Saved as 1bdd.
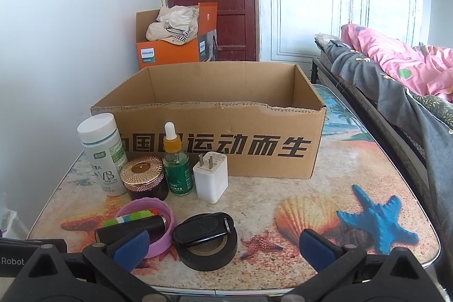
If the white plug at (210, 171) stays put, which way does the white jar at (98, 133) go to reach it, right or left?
right
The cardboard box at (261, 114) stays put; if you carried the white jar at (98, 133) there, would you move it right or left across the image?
right
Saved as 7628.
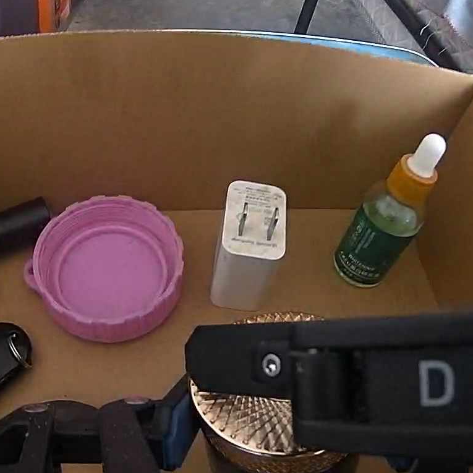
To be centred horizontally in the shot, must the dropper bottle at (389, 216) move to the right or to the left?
left
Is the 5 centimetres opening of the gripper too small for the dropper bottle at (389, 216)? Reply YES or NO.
NO
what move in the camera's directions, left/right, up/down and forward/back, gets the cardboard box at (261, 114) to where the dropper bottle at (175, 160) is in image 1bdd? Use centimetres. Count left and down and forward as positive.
[10.1, 5.2, 1.5]
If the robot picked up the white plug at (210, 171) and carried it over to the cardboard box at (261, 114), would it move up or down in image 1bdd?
up
